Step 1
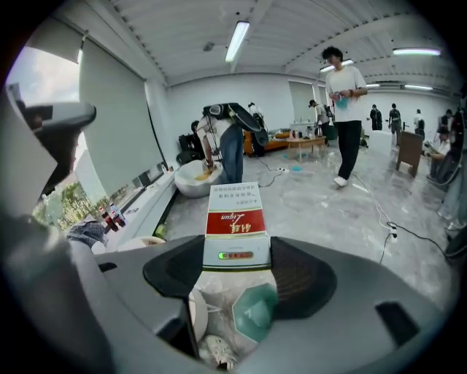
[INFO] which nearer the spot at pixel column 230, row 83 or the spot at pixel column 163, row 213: spot at pixel column 163, row 213
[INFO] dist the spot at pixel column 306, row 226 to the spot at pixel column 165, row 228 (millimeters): 1450
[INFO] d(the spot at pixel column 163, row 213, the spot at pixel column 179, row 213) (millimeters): 221
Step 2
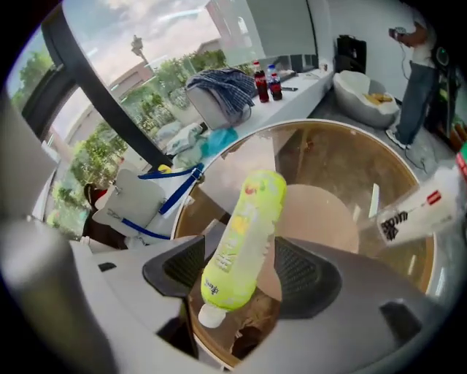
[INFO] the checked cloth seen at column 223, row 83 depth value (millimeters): 329
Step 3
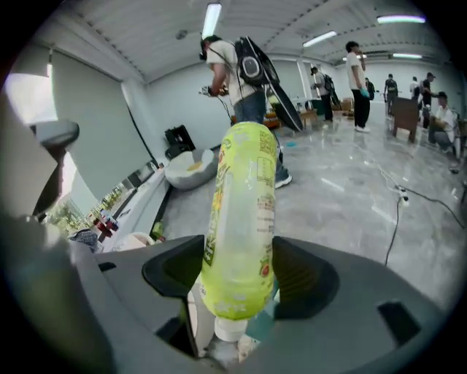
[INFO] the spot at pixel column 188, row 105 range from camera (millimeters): 2640
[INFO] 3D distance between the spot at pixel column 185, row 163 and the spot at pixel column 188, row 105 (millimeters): 2066
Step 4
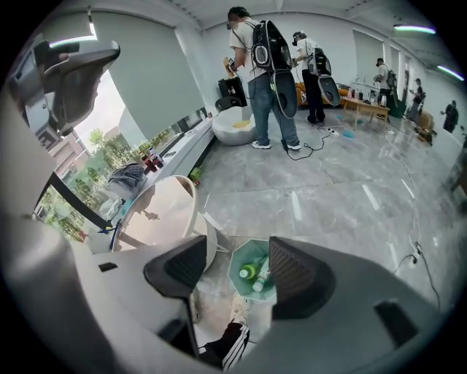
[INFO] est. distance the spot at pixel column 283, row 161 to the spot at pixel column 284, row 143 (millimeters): 290
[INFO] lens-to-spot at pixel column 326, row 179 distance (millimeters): 806
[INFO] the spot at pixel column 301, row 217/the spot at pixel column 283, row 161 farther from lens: spot at pixel column 283, row 161
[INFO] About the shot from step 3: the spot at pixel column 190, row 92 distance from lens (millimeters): 2480
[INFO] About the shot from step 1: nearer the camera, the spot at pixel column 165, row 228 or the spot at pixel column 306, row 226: spot at pixel column 306, row 226
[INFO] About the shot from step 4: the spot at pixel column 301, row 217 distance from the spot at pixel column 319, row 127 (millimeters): 1681
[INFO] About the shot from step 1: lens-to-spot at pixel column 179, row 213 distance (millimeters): 1394
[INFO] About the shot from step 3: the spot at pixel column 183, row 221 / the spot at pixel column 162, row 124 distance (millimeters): 3065
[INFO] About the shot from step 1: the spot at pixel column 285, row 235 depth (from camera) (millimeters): 789
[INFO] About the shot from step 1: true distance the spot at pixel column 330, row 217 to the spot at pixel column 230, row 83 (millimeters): 4035
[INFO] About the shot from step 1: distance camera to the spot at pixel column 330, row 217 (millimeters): 795
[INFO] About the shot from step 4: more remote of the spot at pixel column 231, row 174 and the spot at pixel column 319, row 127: spot at pixel column 319, row 127
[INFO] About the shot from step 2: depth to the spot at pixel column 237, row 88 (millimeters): 337
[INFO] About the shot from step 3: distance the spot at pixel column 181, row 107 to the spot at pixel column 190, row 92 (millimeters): 495
